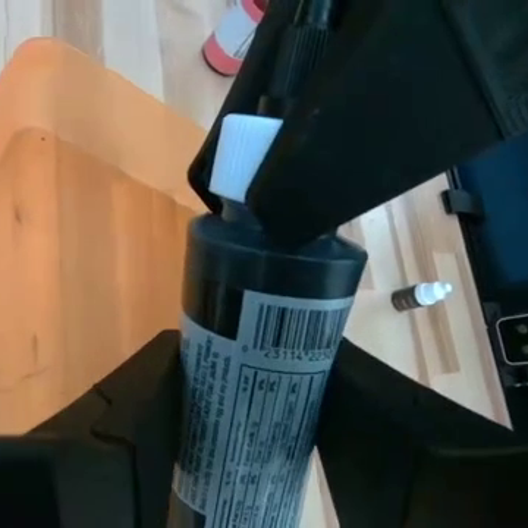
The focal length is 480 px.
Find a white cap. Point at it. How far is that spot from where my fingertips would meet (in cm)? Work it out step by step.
Where the fingertips would meet: pixel (248, 351), depth ≈ 11.0 cm
White cap: pixel (248, 131), depth ≈ 7.8 cm
Forward = object depth - fingertip depth = 7.8 - 11.0 = -3.2 cm
Right of the fingertips ≈ -0.3 cm
Down from the fingertips ≈ -4.2 cm
Distance = √(forward² + right² + down²) = √((-3.2)² + (-0.3)² + (-4.2)²) = 5.3 cm
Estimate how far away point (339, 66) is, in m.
0.067
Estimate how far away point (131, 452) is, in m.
0.060
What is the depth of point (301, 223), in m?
0.076
